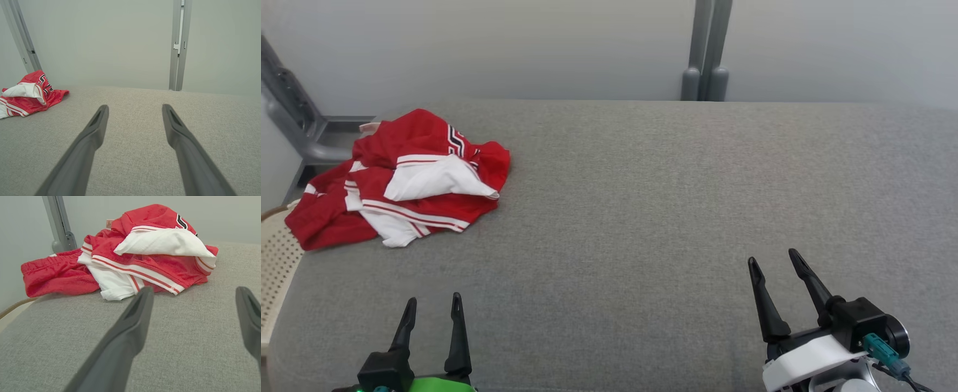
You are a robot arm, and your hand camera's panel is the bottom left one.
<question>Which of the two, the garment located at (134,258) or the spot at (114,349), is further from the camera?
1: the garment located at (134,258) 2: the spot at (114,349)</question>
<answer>1</answer>
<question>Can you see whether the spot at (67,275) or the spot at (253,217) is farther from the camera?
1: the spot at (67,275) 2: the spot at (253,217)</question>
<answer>2</answer>
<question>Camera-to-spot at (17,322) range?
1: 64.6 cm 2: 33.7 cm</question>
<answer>2</answer>
